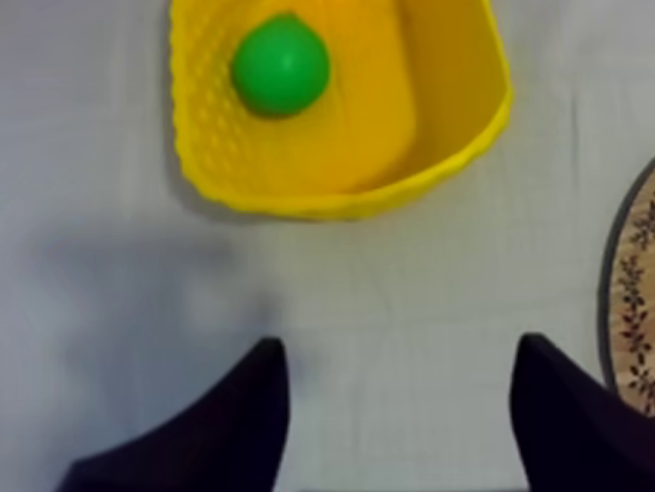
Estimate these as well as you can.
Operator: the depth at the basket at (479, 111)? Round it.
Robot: 32 centimetres
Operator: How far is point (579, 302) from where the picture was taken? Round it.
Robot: 39 centimetres
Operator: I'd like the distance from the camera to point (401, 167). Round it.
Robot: 41 centimetres
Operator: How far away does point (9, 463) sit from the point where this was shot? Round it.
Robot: 40 centimetres
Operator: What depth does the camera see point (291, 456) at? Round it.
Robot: 39 centimetres
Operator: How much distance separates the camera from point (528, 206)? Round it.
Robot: 40 centimetres
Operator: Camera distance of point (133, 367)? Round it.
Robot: 41 centimetres
